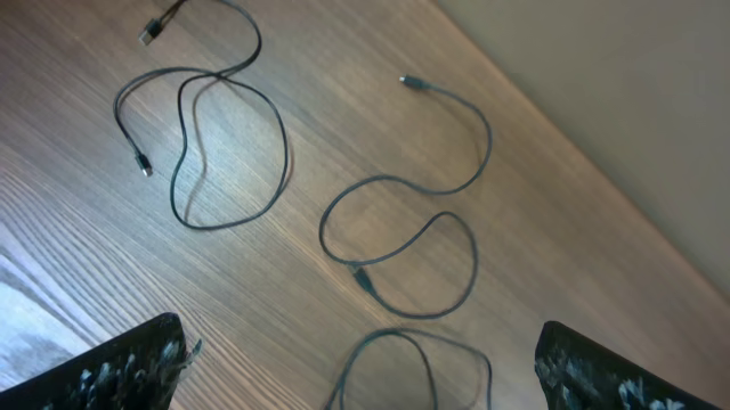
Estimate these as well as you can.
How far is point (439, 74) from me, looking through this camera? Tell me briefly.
From the lens, point (439, 74) is about 51.0 cm away.
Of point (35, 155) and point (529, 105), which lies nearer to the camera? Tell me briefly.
Comparing point (35, 155) with point (529, 105), the nearer to the camera is point (35, 155).
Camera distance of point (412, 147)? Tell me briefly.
Point (412, 147) has a depth from the camera of 48.8 cm.
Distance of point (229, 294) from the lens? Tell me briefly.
The estimated depth of point (229, 294) from the camera is 41.9 cm.
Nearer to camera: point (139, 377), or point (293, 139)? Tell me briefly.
Out of point (139, 377) and point (293, 139), closest to the camera is point (139, 377).
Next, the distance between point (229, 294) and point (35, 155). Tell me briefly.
distance from point (229, 294) to point (35, 155) is roughly 25.5 cm
